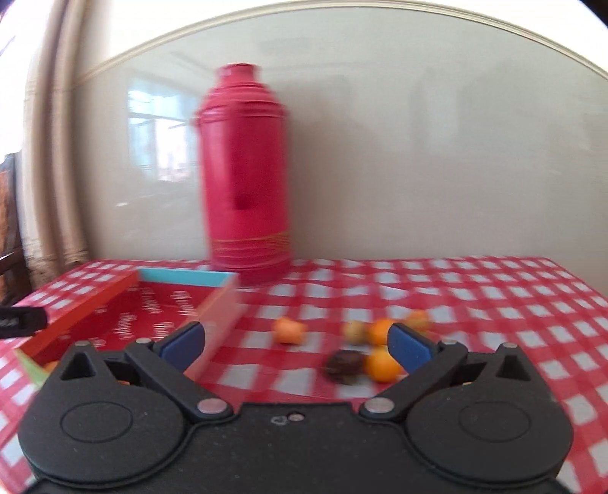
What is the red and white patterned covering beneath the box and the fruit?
It is a checked tablecloth.
Given the red flask at (245, 174) and the red box at (224, 304), return the one closer to the camera.
The red box.
At what distance from the camera does the point at (354, 330) appear?
Approximately 10.8 inches.
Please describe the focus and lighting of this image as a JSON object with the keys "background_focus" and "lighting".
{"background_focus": "slightly blurry", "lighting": "bright daylight"}
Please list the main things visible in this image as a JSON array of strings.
["red flask-shaped container", "open box", "checked tablecloth", "orange round fruits", "dark round object", "curtain", "glossy pale wall", "black gripper"]
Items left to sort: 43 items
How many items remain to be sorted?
43 items
farther from camera: the dark fruit at (344, 363) than point (362, 212)? Write 1 for yes and 0 for no.
0
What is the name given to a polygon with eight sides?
An octagon
